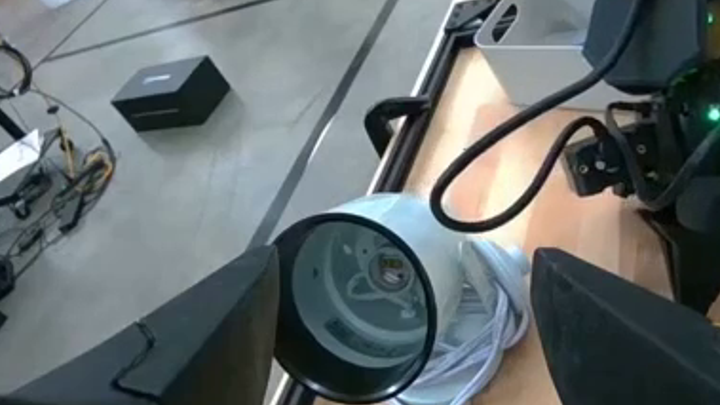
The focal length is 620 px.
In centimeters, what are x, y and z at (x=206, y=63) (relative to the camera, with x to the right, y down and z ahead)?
(-71.7, -64.7, 281.6)

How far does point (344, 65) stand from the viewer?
8.583ft

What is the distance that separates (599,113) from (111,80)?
3624mm

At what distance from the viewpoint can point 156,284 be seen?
7.120 feet

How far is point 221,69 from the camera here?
3.140 m

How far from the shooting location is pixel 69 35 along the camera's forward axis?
4.596 meters

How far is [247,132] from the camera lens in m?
2.603

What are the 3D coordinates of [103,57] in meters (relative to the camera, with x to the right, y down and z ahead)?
(-1.721, -0.969, 4.031)

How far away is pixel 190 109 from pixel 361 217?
258.9 cm

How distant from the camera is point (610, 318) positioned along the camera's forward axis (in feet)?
0.264

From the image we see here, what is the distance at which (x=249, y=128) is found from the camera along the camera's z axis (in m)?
2.620

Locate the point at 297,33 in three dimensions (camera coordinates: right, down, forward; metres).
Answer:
(-0.317, -0.854, 3.051)

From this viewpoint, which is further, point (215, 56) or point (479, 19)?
point (215, 56)

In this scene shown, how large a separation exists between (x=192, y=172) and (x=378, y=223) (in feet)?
7.759

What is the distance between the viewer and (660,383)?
0.071 meters

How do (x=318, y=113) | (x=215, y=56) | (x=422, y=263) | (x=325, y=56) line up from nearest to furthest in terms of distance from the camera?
(x=422, y=263), (x=318, y=113), (x=325, y=56), (x=215, y=56)

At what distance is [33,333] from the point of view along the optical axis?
2.299 meters

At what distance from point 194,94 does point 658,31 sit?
2647mm

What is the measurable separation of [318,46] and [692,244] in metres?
2.604

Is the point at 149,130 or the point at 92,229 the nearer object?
the point at 92,229

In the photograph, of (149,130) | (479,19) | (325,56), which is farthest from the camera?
(149,130)

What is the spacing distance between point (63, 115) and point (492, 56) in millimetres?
3527

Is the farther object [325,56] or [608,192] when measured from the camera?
[325,56]
